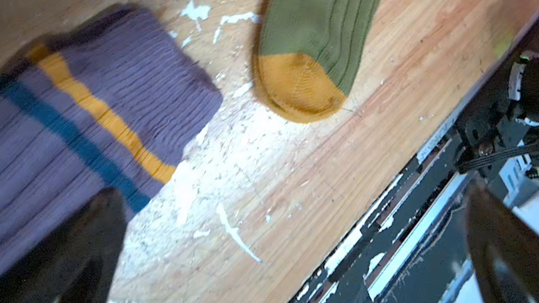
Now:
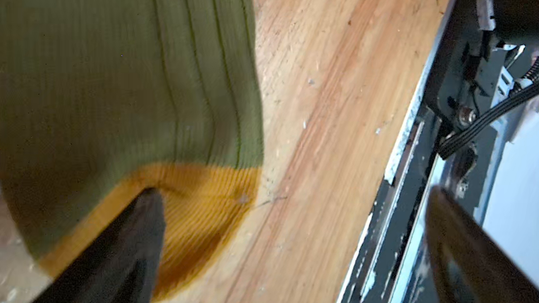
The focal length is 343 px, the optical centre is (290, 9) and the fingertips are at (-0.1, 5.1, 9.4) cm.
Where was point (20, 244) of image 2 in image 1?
[253, 47]
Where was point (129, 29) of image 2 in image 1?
out of view
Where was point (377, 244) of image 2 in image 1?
[400, 200]
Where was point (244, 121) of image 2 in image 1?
[351, 64]
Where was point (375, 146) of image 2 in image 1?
[417, 127]
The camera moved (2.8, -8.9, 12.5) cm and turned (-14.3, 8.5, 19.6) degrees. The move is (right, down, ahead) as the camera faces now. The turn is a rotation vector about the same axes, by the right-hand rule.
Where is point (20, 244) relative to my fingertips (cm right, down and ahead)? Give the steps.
Same point in image 1: (253, 47)
Lens distortion: small
Without the rotation = (253, 47) rotated by (14.3, -8.5, -19.6) degrees = (202, -18)
Shift in y = -18 - 244 = -262 px
Pixels from centre = -18 - 9 = -27 px
Depth = (focal length * move down - pixels from centre * move ahead) / shift = (343 * (-8.9) - (-27) * 12.5) / (-262) = (-3052.7 - (-337.5)) / (-262) = -2715.2 / (-262) = 10.4 cm
Right of the camera: about -8.2 cm
Down from the camera: about 6.7 cm
Offset = (right, down, depth) - fingertips = (-8.2, 6.7, 10.4) - (-0.1, 5.1, 9.4) = (-8.1, 1.6, 1.0) cm
Between the fingers? no
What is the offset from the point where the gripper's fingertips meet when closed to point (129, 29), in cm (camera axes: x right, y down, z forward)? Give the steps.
Same point in image 1: out of view, so can't triangulate
Estimated depth: about 11.8 cm
Right of the camera = (x - centre x) * depth / focal length = (129 - 290) * 11.8 / 343 = -5.5 cm
Down from the camera = (y - centre y) * depth / focal length = (29 - 9) * 11.8 / 343 = 0.7 cm
Offset = (right, down, depth) - fingertips = (-5.5, 0.7, 11.8) - (-0.1, 5.1, 9.4) = (-5.4, -4.4, 2.4) cm
Between the fingers? no
